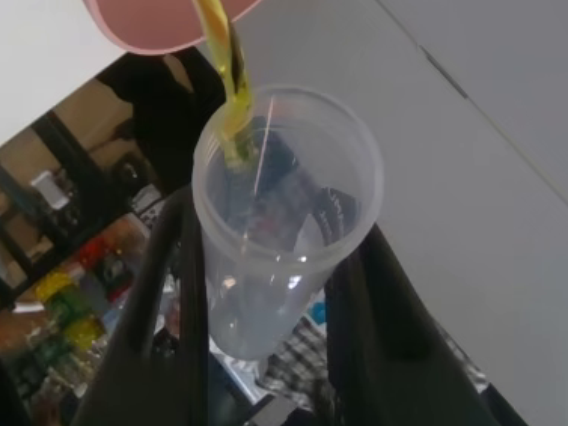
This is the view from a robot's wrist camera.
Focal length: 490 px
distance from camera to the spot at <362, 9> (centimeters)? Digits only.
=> 41.3
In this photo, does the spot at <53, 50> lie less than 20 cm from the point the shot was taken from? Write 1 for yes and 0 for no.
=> 0
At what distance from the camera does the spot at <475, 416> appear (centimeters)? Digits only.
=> 7.4
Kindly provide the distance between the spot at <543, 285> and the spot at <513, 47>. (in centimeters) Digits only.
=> 21.1
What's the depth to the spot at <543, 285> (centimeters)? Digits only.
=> 44.2
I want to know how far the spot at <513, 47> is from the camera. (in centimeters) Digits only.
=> 33.6
